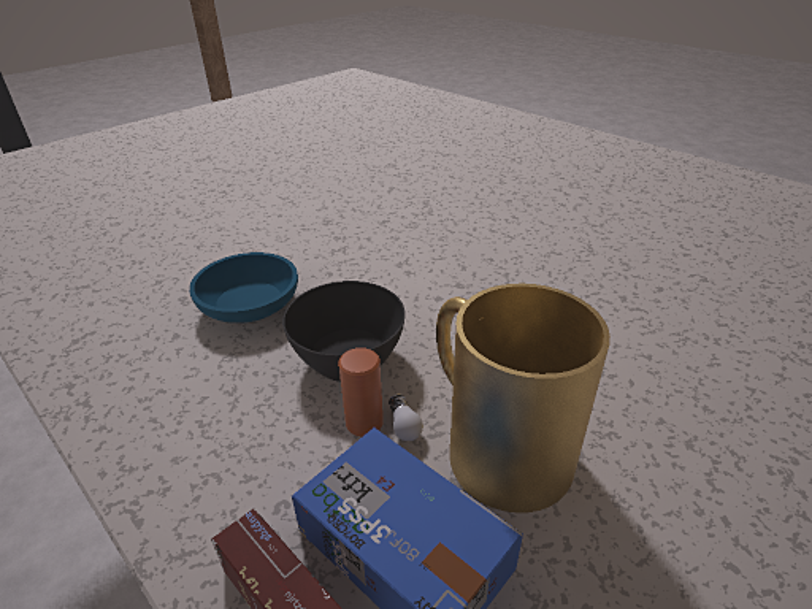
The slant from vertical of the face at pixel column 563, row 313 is 0 deg.
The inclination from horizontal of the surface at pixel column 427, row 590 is 0 deg.
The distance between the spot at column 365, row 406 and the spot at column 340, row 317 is 11.5 cm.
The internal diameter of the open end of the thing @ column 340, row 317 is 8.7 cm.
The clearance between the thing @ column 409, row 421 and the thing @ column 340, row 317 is 2.7 cm.
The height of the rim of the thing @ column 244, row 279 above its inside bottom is 2.2 cm.
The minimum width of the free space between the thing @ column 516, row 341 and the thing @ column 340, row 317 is 3.1 cm.
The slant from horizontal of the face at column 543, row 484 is 90 deg.
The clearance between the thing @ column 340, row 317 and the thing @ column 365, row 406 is 1.0 cm.
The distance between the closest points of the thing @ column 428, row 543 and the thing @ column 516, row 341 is 2.1 cm.
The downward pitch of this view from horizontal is 36 deg.
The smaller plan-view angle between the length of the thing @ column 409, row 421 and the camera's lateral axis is 71 deg.
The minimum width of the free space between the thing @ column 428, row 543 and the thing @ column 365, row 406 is 2.2 cm.
